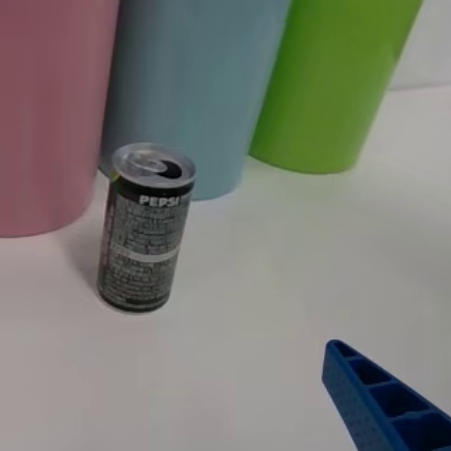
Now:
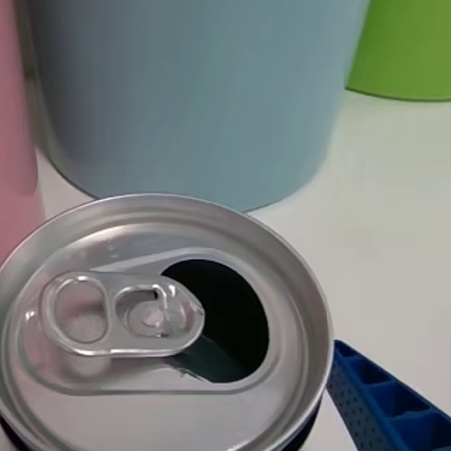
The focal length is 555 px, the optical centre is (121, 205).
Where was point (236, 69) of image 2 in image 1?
[193, 128]
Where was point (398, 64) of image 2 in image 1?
[284, 149]
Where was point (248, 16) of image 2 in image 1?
[200, 106]
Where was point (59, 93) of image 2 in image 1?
[112, 128]
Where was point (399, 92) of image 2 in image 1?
[285, 164]
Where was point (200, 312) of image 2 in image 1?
[165, 167]
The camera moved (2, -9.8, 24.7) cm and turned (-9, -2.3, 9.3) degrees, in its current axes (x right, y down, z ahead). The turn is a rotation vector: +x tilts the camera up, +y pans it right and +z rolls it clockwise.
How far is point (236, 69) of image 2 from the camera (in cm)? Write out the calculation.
Same point in image 1: (193, 128)
Lens distortion: small
Without the rotation = (193, 128) rotated by (9, 2.3, -9.3) degrees = (198, 23)
Shift in y = 23 - 69 = -46 px
Pixels from centre = 23 - 205 = -182 px
Depth = (focal length × move down - pixels from centre × move ahead) / shift = (555 × (-9.8) - (-182) × 24.7) / (-46) = (-5439 - (-4495.4)) / (-46) = -943.6 / (-46) = 20.5 cm
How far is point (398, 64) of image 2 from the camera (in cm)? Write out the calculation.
Same point in image 1: (284, 149)
Lens distortion: small
Without the rotation = (284, 149) rotated by (9, 2.3, -9.3) degrees = (295, 29)
Shift in x = 295 - 398 = -103 px
Pixels from centre = 295 - 121 = 174 px
Depth = (focal length × move right - pixels from centre × move ahead) / shift = (555 × 2 - 174 × 24.7) / (-103) = (1110 - 4297.8) / (-103) = -3187.8 / (-103) = 30.9 cm
